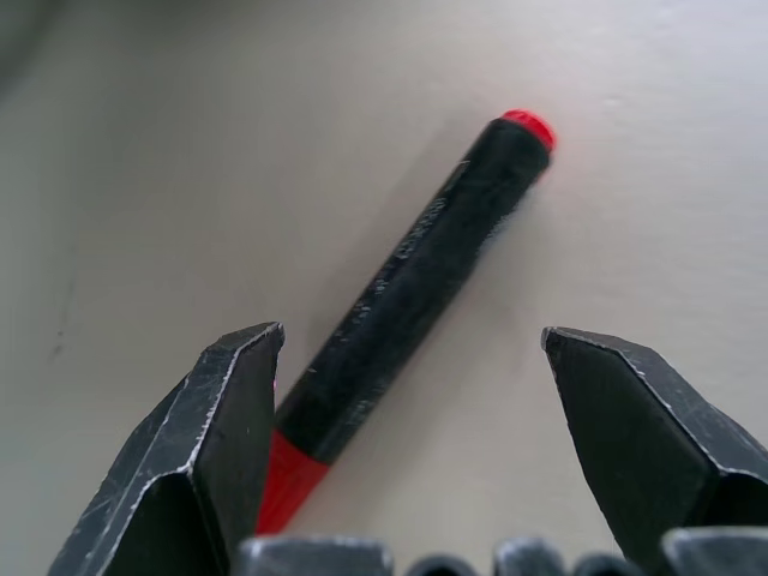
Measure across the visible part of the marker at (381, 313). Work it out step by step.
True size: about 1.9 cm
Endpoints: (359, 297), (420, 342)
Apparent size = sqrt((420 - 359)^2 + (342 - 297)^2) = 76 px
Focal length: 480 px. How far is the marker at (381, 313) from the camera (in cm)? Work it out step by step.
Distance = focal length * true size / apparent size = 480 * 1.9 / 76 = 12.0 cm
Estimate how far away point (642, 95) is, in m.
0.125
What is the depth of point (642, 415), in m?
0.069
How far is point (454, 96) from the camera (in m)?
0.133
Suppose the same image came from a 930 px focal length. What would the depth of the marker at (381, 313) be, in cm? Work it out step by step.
Distance = focal length * true size / apparent size = 930 * 1.9 / 76 = 23.2 cm
